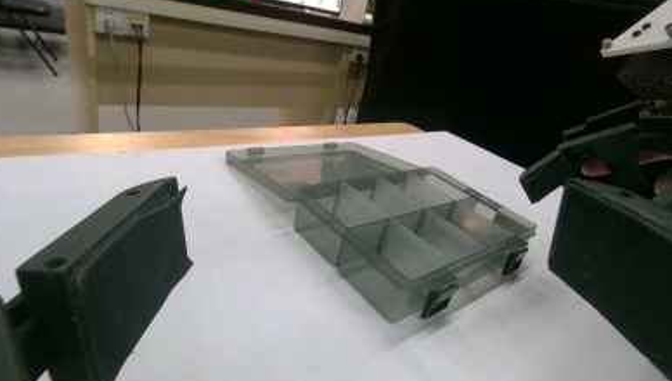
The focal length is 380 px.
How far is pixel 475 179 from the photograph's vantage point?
22.11 inches

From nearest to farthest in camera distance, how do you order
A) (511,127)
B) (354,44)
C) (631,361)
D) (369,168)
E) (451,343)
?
(451,343)
(631,361)
(369,168)
(511,127)
(354,44)

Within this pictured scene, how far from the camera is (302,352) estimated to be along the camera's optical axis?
0.225 m

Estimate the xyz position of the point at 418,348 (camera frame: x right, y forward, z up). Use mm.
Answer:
(54, 248, -104)

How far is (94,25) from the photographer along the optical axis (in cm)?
124.6

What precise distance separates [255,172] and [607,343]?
1.106 ft

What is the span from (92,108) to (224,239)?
4.646 ft

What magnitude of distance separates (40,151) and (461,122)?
109.1 centimetres

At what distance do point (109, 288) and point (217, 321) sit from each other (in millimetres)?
181

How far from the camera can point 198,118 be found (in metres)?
1.610

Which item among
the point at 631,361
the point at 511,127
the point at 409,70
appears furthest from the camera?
the point at 409,70

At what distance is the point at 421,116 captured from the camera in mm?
1357

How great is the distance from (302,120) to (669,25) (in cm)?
171.0

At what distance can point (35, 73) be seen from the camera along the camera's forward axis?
97.51 inches

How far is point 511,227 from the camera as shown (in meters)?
0.370

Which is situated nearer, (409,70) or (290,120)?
(409,70)

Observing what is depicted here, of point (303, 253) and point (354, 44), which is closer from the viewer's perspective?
point (303, 253)

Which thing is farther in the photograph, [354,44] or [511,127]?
[354,44]

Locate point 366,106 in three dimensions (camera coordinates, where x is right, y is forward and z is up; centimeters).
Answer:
(12.8, 161.0, 36.0)

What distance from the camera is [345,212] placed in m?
0.340

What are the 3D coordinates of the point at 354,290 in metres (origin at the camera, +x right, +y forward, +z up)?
(0.013, 0.284, -0.075)

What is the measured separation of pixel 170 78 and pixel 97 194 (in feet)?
4.258

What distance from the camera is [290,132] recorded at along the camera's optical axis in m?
0.593
